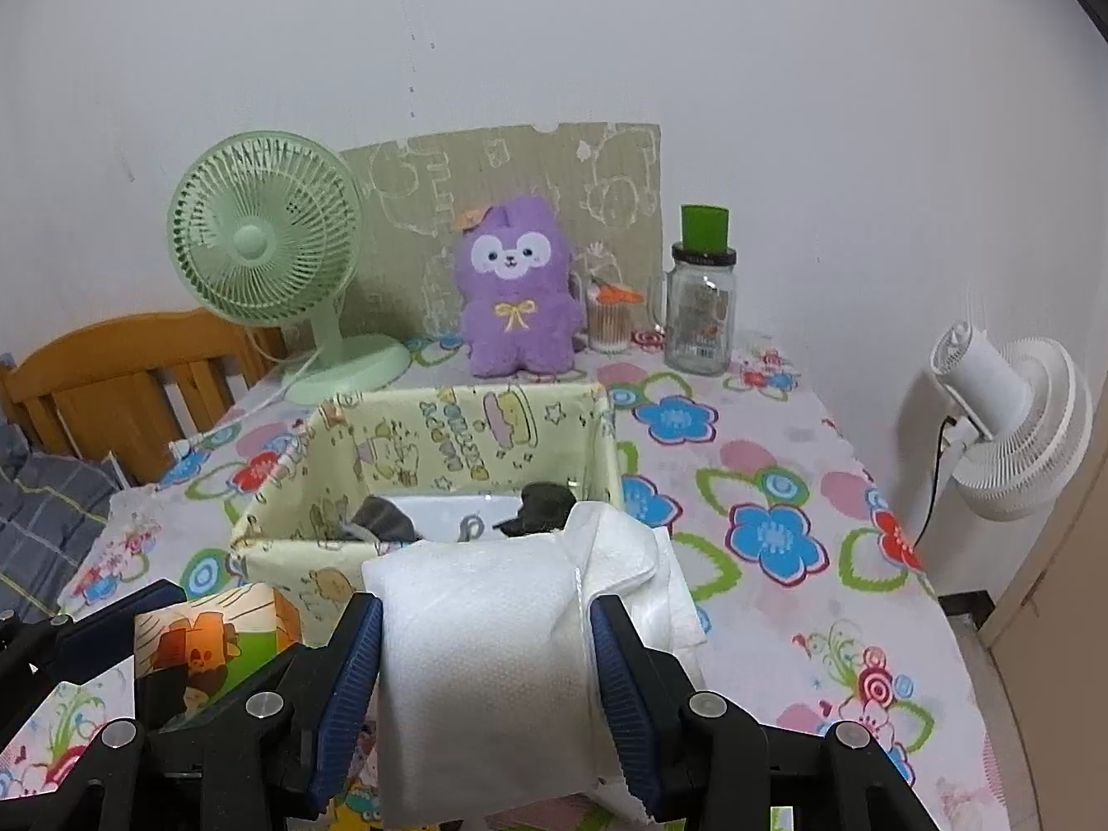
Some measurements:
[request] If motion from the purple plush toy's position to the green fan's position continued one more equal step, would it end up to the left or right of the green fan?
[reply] left
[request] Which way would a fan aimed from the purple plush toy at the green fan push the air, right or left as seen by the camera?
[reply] left
